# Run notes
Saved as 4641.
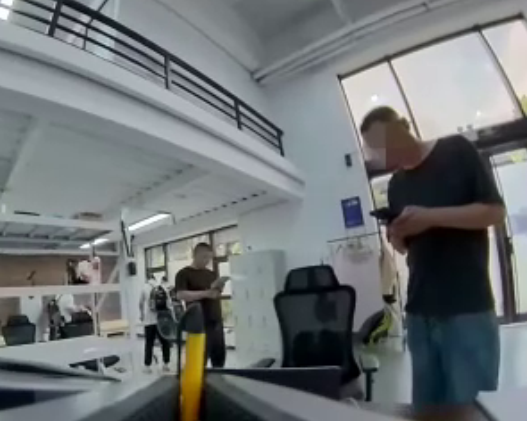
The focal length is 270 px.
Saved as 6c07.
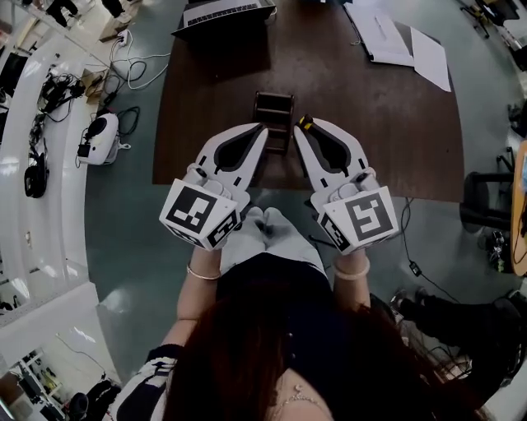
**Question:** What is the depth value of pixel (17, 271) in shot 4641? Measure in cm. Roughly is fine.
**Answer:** 416 cm

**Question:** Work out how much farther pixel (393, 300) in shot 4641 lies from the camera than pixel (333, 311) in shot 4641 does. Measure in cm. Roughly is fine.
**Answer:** 170 cm

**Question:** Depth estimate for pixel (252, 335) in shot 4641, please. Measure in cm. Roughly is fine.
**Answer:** 401 cm

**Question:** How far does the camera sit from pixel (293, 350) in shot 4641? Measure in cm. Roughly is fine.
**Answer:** 157 cm

